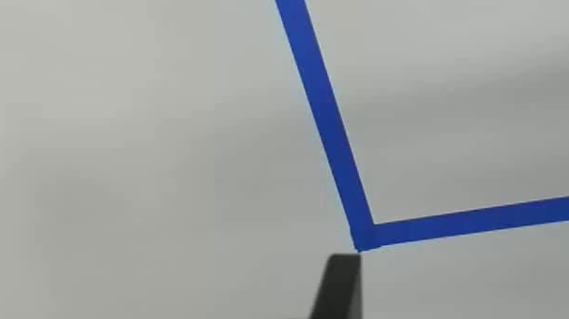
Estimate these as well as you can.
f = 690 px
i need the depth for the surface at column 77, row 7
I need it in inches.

24.5 inches

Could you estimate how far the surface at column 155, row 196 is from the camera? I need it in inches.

27.0 inches

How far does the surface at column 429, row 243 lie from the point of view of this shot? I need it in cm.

61.0 centimetres

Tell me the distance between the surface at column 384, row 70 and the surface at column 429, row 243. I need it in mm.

166 millimetres

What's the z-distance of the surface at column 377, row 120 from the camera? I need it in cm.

57.7 centimetres

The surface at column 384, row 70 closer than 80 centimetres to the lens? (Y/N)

Y

